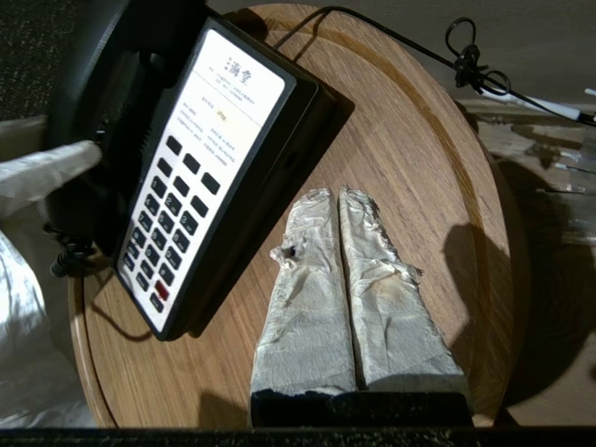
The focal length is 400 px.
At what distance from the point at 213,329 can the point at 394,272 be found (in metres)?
0.24

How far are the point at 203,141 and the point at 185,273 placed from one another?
86mm

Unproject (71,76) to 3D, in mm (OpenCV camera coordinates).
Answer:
(-139, -91, 244)

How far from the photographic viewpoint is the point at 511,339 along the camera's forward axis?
18.5 centimetres

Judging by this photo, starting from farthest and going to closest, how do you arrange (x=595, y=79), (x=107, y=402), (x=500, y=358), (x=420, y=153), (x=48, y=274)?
(x=48, y=274) → (x=595, y=79) → (x=107, y=402) → (x=420, y=153) → (x=500, y=358)

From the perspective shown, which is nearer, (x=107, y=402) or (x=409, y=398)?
(x=409, y=398)

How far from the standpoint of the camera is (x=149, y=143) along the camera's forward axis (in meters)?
0.28

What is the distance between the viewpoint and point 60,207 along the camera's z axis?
0.937ft

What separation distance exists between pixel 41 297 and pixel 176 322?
361mm

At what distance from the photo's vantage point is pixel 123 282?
0.32 m

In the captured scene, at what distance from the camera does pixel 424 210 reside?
22.1cm

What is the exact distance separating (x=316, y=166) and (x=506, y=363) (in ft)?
0.50

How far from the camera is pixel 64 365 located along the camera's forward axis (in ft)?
1.92

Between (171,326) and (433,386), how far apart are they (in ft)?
0.79

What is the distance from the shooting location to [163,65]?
250 millimetres

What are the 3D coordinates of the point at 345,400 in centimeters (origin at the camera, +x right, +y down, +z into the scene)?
(0.8, 2.9, 6.5)

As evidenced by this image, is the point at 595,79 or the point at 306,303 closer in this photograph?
the point at 306,303

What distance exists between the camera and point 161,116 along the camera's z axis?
266 mm

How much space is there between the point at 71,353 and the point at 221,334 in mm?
411

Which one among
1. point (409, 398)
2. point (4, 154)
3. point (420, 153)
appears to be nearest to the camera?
point (409, 398)

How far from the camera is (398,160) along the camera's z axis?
0.755 feet

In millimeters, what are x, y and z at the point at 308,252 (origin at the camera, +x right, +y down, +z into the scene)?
(2, 7, 93)

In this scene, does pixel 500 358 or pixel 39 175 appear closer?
pixel 500 358
